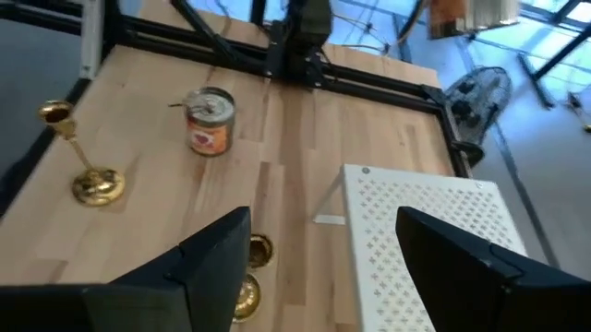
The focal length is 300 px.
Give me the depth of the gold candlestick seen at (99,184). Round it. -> The gold candlestick seen at (99,184) has a depth from the camera of 42 centimeters.
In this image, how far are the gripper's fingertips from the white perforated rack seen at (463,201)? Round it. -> The white perforated rack seen at (463,201) is located 34 centimeters from the end effector's fingertips.
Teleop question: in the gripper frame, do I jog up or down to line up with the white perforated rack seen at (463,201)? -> In gripper coordinates, the vertical direction toward the white perforated rack seen at (463,201) is down.
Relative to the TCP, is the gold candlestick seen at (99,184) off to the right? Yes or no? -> no
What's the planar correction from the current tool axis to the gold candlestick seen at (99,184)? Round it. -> The alignment correction needed for the gold candlestick seen at (99,184) in the gripper frame is 30 centimeters to the left and 12 centimeters down.
